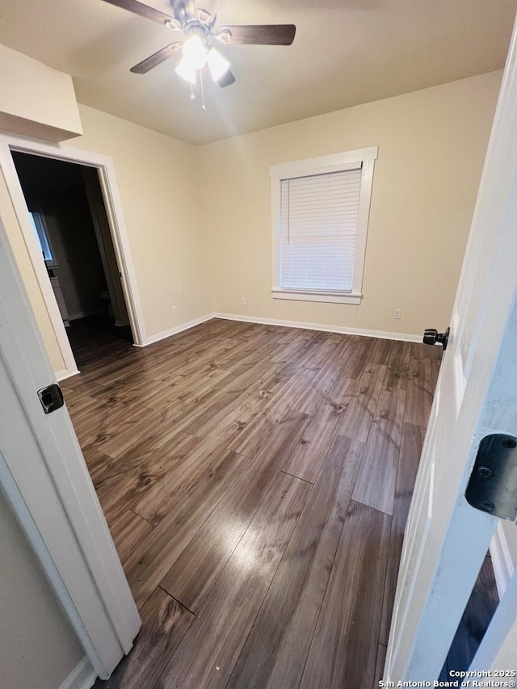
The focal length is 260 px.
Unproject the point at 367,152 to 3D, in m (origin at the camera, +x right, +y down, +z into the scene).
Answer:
(1.20, -2.12, 2.86)

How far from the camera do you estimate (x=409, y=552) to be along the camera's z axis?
71 centimetres

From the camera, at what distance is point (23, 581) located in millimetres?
583

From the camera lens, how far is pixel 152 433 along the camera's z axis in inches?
72.7

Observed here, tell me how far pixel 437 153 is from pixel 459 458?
3456 mm

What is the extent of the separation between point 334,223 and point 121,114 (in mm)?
2642

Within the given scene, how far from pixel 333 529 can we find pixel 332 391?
1.21m

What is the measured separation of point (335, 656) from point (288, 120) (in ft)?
14.1

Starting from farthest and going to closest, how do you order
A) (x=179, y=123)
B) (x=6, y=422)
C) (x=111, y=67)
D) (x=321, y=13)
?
(x=179, y=123) → (x=111, y=67) → (x=321, y=13) → (x=6, y=422)

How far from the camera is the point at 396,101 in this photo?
264cm

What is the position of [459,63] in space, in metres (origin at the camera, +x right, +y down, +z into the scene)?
(1.65, -2.31, 2.13)

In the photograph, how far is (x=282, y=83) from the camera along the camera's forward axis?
7.63 ft

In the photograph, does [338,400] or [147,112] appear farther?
[147,112]

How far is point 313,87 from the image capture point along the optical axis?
241 centimetres

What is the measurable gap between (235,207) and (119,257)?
70.2 inches

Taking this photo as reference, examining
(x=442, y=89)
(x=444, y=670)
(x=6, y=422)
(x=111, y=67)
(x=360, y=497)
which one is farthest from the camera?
(x=442, y=89)

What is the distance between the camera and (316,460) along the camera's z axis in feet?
5.15

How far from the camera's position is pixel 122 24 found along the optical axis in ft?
5.36

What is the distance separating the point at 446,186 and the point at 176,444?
3493 mm

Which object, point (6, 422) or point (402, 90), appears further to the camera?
point (402, 90)

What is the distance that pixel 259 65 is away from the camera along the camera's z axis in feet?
6.75

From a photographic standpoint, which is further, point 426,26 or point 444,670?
point 426,26

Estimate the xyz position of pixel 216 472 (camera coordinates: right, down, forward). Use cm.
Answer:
(-24, 74, 150)
